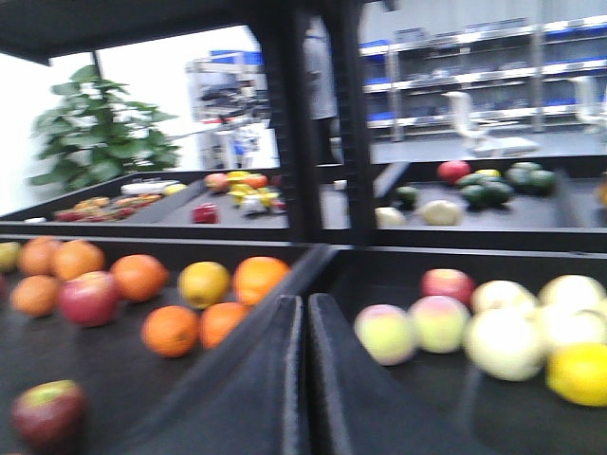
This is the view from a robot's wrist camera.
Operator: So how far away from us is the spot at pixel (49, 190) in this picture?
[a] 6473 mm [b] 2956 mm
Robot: b
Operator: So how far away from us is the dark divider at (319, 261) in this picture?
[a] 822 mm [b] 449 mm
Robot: a
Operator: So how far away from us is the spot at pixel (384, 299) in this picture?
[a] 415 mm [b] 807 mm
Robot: b
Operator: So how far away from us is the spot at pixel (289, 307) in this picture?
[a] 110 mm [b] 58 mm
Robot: a
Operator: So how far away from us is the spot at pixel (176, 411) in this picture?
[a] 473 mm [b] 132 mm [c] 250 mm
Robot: a
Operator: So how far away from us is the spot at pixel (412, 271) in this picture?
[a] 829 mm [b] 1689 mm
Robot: a
